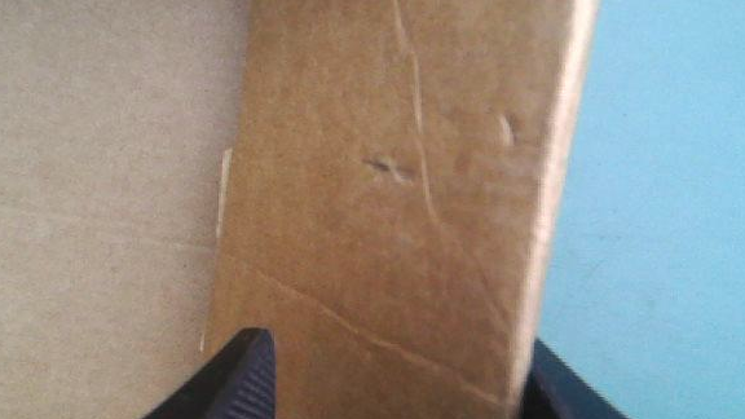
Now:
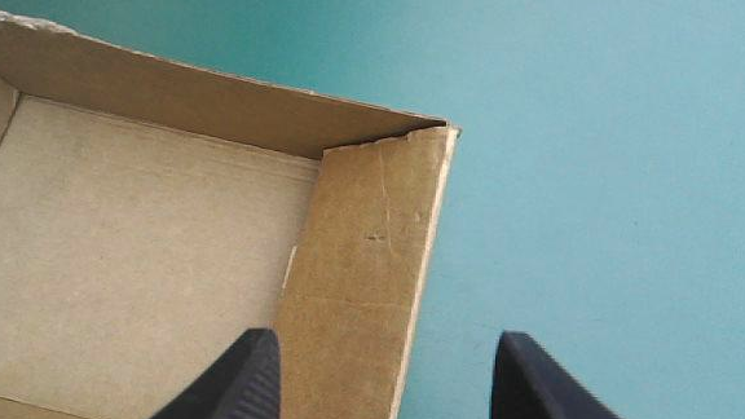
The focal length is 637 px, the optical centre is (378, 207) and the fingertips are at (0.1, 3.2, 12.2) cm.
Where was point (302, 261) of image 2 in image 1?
[242, 189]
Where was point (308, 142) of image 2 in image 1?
out of view
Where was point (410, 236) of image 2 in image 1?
[487, 186]
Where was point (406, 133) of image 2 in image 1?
out of view
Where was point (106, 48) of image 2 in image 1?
out of view
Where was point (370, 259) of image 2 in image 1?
[381, 224]
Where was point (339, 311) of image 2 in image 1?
[323, 332]
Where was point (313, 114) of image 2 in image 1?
out of view
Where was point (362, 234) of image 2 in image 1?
[359, 152]
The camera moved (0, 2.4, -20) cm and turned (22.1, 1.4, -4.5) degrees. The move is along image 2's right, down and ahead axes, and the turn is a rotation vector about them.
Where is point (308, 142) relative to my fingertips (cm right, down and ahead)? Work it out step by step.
In image 1: out of view, so can't triangulate
Estimated depth ~ 37.9 cm
Right of the camera = (x - centre x) * depth / focal length = (308 - 378) * 37.9 / 637 = -4.2 cm
Down from the camera = (y - centre y) * depth / focal length = (142 - 207) * 37.9 / 637 = -3.9 cm
From the fingertips = (right, down, depth) - fingertips = (-4.2, -3.9, 37.9) - (0.1, 3.2, 12.2) = (-4.3, -7.1, 25.7) cm
Between the fingers? no
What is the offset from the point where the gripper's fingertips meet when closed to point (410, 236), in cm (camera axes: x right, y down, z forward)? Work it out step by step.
In image 1: (487, 186)
Lens distortion: small
Without the rotation = (487, 186) rotated by (-22.1, -1.4, 4.5) degrees = (469, 450)
Parallax in y = 450 - 236 = 214 px
Pixels from centre = 450 - 207 = 243 px
Depth = (focal length * move down - pixels from centre * move ahead) / parallax = (637 * 2.4 - 243 * (-20)) / 214 = (1528.8 - (-4860)) / 214 = 6388.8 / 214 = 29.9 cm
Right of the camera = (x - centre x) * depth / focal length = (410 - 378) * 29.9 / 637 = 1.5 cm
Down from the camera = (y - centre y) * depth / focal length = (236 - 207) * 29.9 / 637 = 1.4 cm
From the fingertips = (right, down, depth) - fingertips = (1.5, 1.4, 29.9) - (0.1, 3.2, 12.2) = (1.4, -1.8, 17.7) cm
Between the fingers? no
